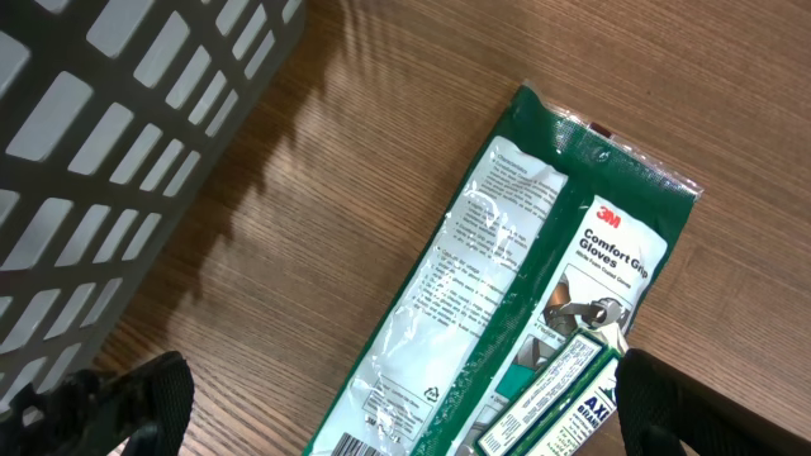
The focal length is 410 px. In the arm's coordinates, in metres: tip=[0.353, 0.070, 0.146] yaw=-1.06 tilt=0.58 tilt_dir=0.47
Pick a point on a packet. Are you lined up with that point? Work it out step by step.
Packet: at (418, 386)
Going straight down, the gripper lands at: (397, 318)
Gap right in the image: about 0.013 m
Gap up in the image: about -0.037 m
Image right, in the arm's axes = (cos(yaw), sin(yaw)) = (cos(-1.06), sin(-1.06)) = (0.489, -0.872)
Image up, in the arm's axes = (-sin(yaw), cos(yaw)) = (0.872, 0.489)
Move = gap right * image right + gap up * image up = 0.013 * (0.489, -0.872) + (-0.037) * (0.872, 0.489) = (-0.026, -0.029) m
Goal = tip + move = (0.353, 0.070) + (-0.026, -0.029) = (0.327, 0.041) m
Distance to move = sqrt((-0.026)^2 + (-0.029)^2) = 0.039 m
Lined up (within 0.02 m)? 0.039 >= 0.02, so no
